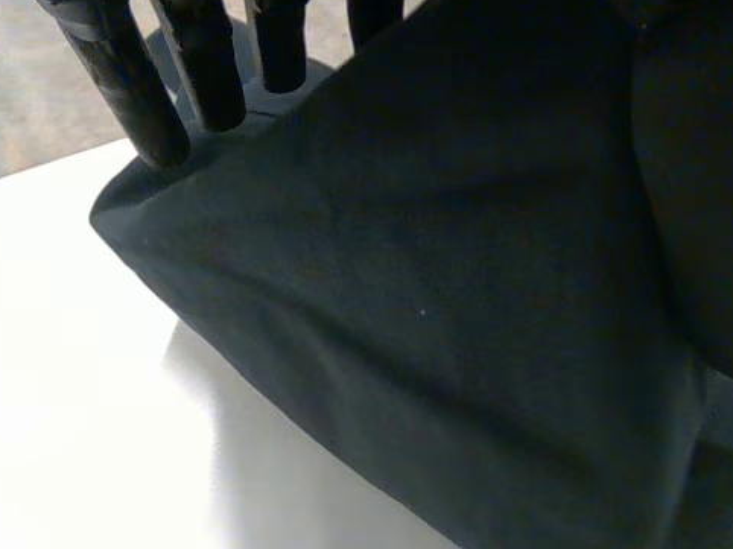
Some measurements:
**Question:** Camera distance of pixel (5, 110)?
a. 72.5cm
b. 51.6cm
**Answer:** a

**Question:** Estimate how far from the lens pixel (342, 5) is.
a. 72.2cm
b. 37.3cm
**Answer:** a

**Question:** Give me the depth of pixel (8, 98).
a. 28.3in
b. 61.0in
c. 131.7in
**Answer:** a

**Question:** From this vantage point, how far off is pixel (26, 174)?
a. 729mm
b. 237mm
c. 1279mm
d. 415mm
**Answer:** a

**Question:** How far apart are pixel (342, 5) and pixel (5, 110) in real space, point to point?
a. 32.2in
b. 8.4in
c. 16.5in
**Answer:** c

